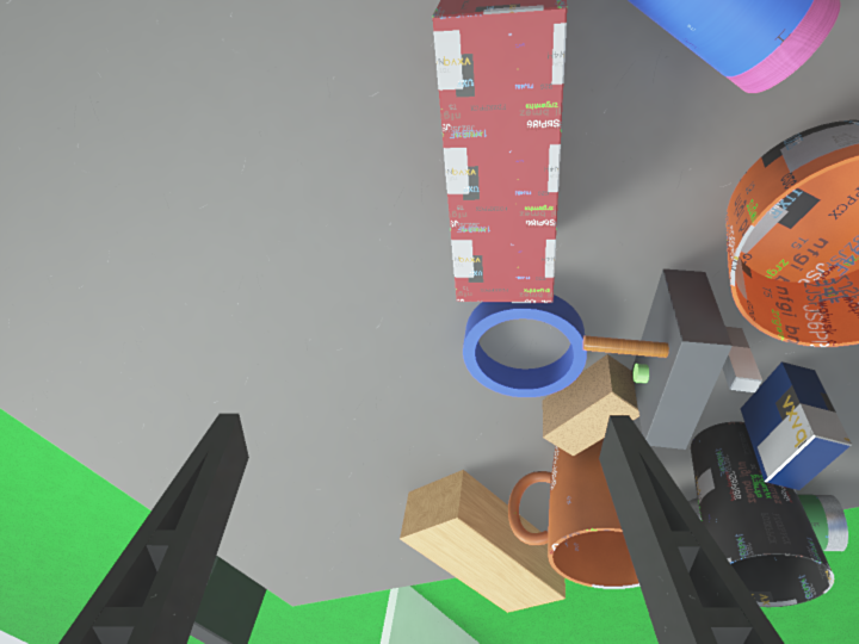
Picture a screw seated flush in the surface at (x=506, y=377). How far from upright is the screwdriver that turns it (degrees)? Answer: 90
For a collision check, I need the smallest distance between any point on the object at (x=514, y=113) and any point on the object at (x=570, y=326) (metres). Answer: 0.048
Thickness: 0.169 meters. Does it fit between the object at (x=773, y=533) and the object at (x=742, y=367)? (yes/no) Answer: No.
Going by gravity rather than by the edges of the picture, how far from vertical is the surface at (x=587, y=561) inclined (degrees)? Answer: 1
